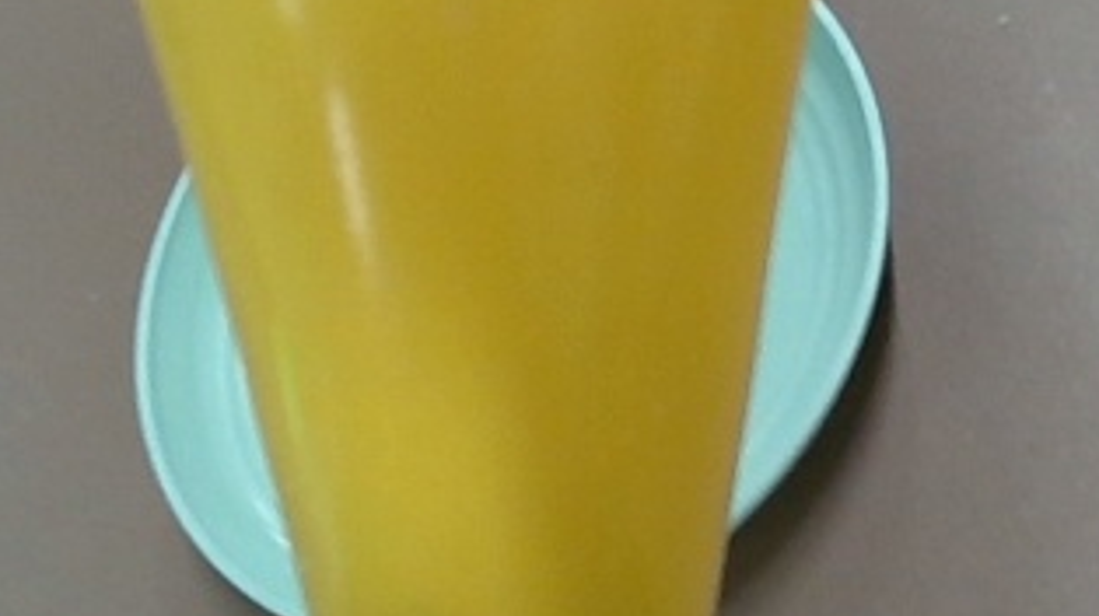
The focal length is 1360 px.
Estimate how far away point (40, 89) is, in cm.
44.9
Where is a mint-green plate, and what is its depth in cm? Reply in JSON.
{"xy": [831, 236], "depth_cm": 31.3}
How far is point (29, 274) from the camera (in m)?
0.412
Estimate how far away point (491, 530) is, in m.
0.090
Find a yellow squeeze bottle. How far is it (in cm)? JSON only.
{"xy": [481, 43], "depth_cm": 7.4}
